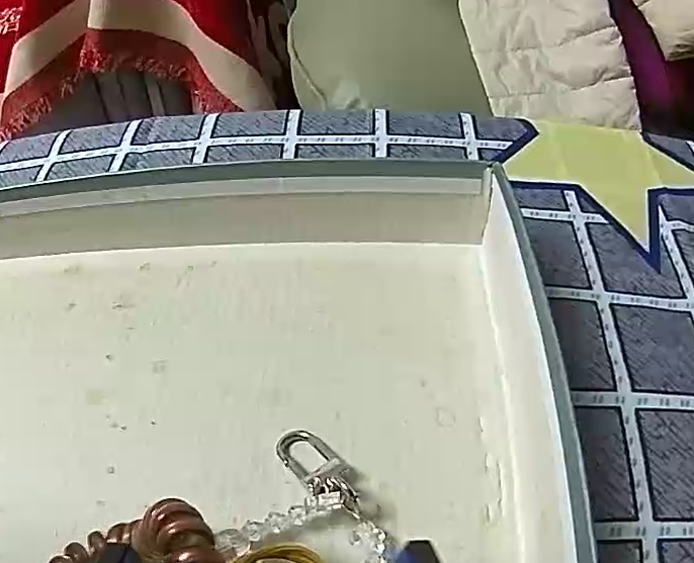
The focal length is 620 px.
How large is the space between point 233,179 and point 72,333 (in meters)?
0.076

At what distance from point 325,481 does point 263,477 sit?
1.7cm

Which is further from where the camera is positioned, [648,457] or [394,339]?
[394,339]

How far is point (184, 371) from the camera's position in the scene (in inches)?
7.23

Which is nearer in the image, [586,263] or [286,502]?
[286,502]

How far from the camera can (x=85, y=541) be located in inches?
5.66

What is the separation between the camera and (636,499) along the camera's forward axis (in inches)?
6.02

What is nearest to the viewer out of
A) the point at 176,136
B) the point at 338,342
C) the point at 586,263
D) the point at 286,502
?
the point at 286,502

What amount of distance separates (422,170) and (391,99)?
0.268 m

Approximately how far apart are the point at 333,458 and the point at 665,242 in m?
0.162

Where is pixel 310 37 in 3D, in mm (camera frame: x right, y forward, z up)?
(-27, 535, 222)

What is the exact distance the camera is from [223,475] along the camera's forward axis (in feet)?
0.521

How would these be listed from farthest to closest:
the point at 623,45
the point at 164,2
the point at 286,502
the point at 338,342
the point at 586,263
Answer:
the point at 164,2 > the point at 623,45 > the point at 586,263 > the point at 338,342 > the point at 286,502

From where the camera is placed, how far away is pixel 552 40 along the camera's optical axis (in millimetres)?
440

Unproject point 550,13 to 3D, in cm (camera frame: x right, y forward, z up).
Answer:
(16.3, 44.2, 21.6)

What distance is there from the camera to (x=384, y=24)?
0.509 meters

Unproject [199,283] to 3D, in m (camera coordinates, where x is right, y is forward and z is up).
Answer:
(-0.050, 0.210, 0.000)

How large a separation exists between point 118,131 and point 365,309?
165 mm

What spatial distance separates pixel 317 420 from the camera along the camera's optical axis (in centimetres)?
17.2

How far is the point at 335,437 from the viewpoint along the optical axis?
168 mm

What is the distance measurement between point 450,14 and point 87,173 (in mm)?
368

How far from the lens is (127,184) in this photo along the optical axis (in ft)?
0.683
